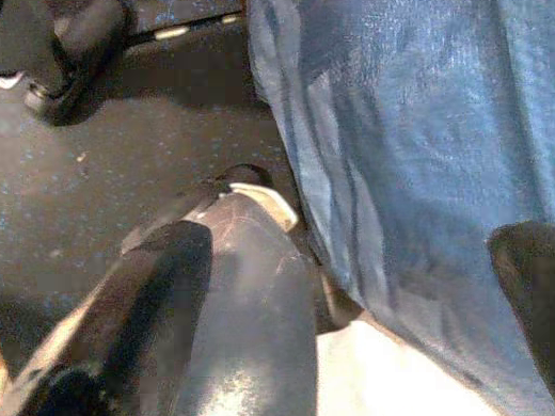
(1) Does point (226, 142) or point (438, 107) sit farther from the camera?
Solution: Point (226, 142) lies farther out.
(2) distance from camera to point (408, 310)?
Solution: Roughly 0.246 metres.
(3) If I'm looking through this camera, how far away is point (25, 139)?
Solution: Around 0.609 metres.
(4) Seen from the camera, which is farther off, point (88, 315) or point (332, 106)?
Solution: Point (332, 106), it's more distant.
